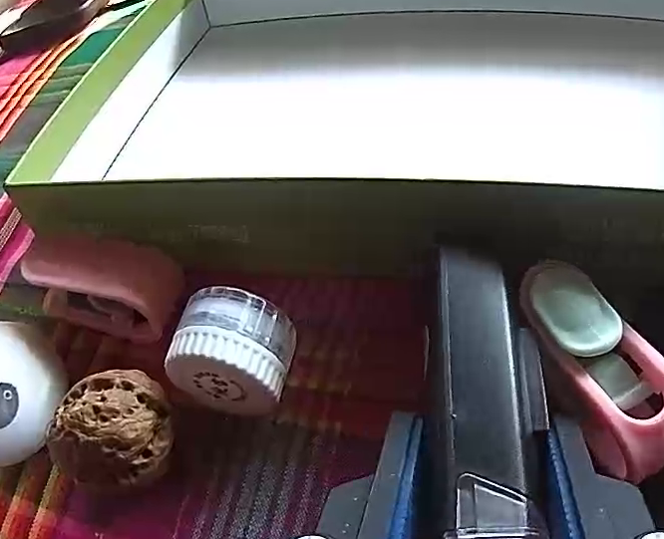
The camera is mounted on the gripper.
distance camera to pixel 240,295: 13 cm
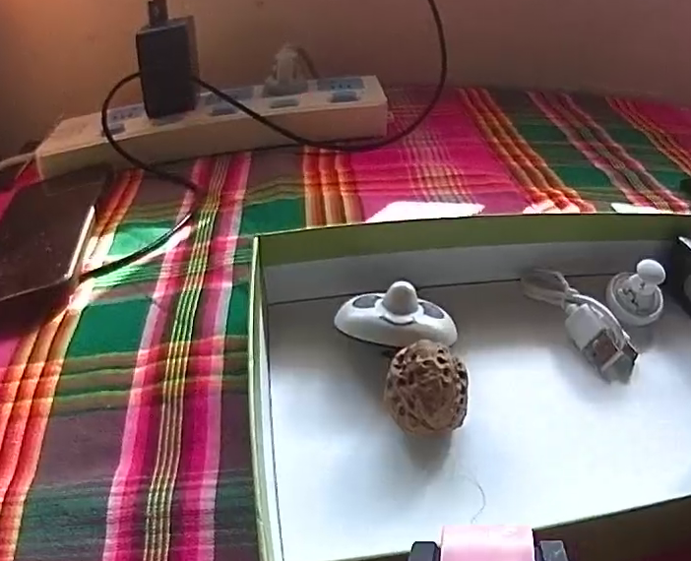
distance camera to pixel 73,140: 41 cm
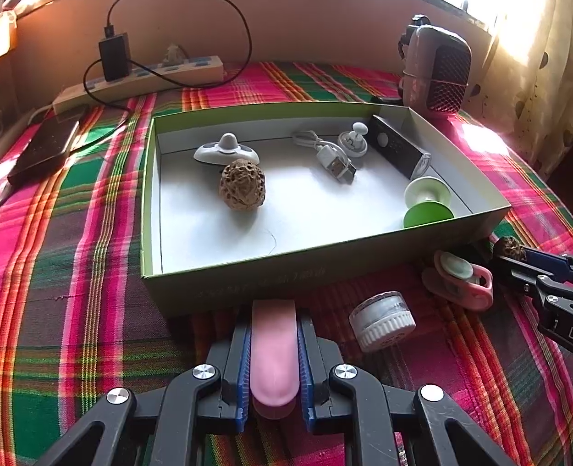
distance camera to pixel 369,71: 48 cm
